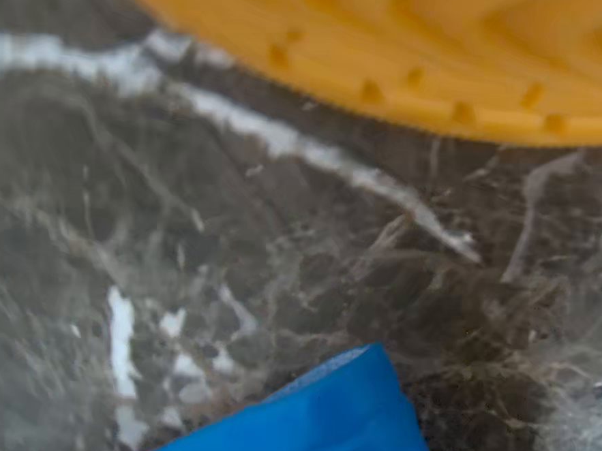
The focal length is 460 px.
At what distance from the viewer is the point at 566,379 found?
3.60 inches

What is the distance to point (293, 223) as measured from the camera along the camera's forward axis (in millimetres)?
116

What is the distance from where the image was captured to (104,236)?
0.133m

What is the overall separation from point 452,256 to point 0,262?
116 mm

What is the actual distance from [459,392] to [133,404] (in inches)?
3.31

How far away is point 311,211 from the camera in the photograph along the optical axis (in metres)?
0.114

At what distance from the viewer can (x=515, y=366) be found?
96mm

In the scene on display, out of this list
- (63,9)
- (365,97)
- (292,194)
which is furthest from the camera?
(63,9)

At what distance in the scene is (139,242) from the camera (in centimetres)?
13.0

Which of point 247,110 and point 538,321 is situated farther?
point 247,110

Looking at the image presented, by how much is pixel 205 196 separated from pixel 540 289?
0.271 ft

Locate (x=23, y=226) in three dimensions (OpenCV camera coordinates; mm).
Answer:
(-66, 2, 141)

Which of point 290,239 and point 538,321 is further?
point 290,239

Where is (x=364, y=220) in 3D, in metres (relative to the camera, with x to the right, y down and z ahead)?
(0.015, -0.001, 0.109)

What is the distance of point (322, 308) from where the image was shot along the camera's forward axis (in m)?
0.113

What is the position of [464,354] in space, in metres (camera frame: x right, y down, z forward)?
(0.038, 0.028, 0.100)

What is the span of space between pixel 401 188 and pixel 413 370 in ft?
0.134

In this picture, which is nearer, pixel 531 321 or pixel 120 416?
pixel 531 321

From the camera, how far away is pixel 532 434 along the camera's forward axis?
9.4 centimetres

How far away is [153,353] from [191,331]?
0.012 meters

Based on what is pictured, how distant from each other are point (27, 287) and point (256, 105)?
0.244 feet

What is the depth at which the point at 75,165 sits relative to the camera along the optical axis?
136 mm

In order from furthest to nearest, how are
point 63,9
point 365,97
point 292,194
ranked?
1. point 63,9
2. point 292,194
3. point 365,97
